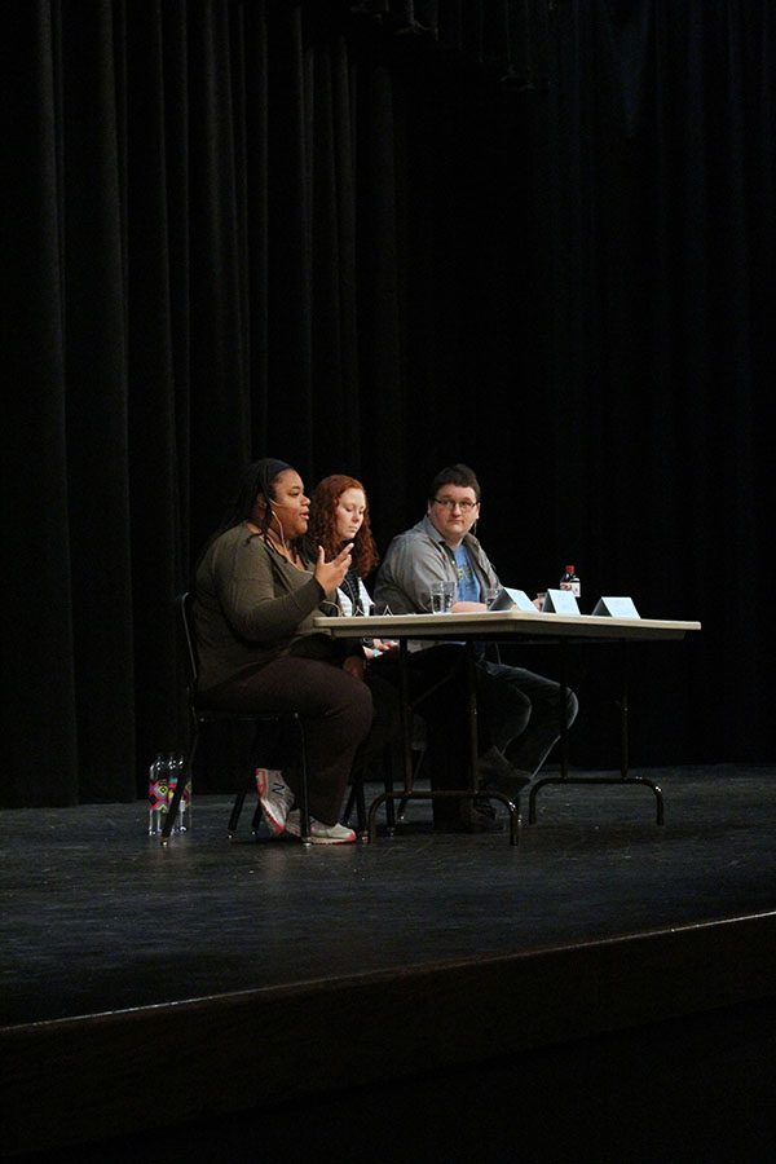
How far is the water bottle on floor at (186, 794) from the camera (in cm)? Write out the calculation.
Edges: (180, 756), (180, 834)
Physical span ≈ 19.9 cm
Apparent span = 834 - 756 = 78 px
Focal length ≈ 3380 px
Depth = focal length × physical span / apparent span = 3380 × 19.9 / 78 = 862.3 cm
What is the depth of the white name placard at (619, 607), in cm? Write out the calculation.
Edges: (592, 612), (639, 612)
Physical span ≈ 11.4 cm
Apparent span = 639 - 592 = 47 px
Depth = focal length × physical span / apparent span = 3380 × 11.4 / 47 = 819.8 cm
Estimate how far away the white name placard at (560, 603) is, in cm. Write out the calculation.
Edges: (544, 606), (578, 606)
Physical span ≈ 8.3 cm
Apparent span = 578 - 544 = 34 px
Depth = focal length × physical span / apparent span = 3380 × 8.3 / 34 = 825.1 cm
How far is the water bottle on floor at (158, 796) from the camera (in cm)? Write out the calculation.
Edges: (159, 756), (158, 837)
Physical span ≈ 19.9 cm
Apparent span = √((159 - 158)² + (837 - 756)²) = 81 px
Depth = focal length × physical span / apparent span = 3380 × 19.9 / 81 = 830.4 cm
